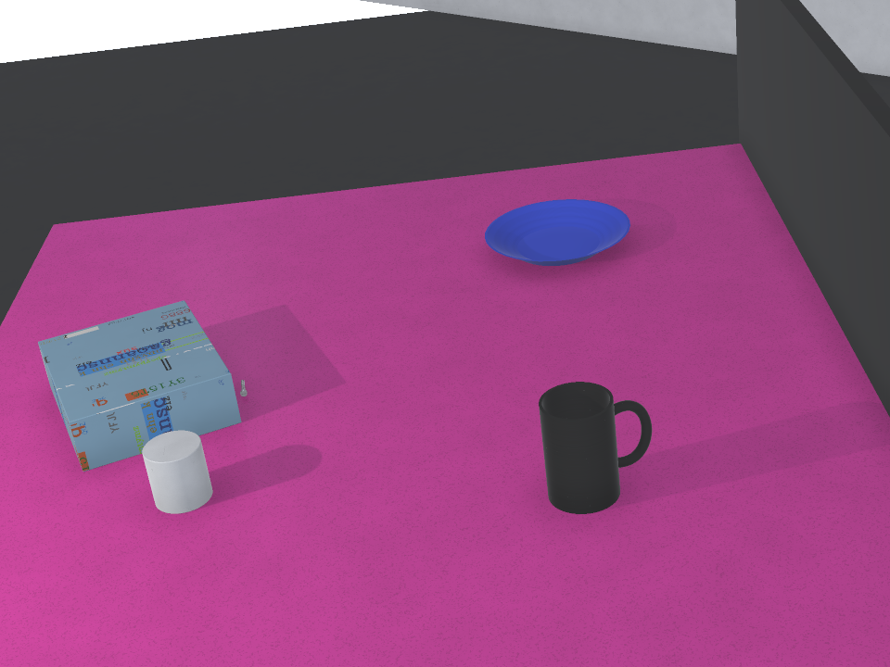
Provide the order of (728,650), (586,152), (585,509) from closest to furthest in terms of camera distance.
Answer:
(728,650), (585,509), (586,152)

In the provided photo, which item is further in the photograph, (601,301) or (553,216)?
(553,216)

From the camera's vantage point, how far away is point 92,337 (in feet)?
5.46

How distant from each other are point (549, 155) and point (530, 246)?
103.23 inches

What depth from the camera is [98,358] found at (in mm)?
1619

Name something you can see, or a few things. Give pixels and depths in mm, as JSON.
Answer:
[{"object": "mug", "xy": [585, 446], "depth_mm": 1328}, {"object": "box", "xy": [137, 383], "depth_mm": 1558}]

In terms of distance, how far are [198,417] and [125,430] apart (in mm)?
77

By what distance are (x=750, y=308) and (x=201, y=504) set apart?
0.65 metres

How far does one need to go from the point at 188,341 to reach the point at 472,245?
0.44 meters

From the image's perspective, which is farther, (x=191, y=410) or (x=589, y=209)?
(x=589, y=209)

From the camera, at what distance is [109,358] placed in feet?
5.30

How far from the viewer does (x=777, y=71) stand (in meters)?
1.79

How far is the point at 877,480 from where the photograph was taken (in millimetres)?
1356

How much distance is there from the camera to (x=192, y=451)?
142.6 cm

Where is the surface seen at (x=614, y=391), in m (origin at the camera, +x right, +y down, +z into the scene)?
(0.177, 0.061, 1.548)

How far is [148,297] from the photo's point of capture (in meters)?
1.88

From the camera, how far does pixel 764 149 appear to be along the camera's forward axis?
192.8cm

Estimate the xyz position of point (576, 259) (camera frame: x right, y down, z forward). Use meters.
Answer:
(0.159, -0.089, 1.796)
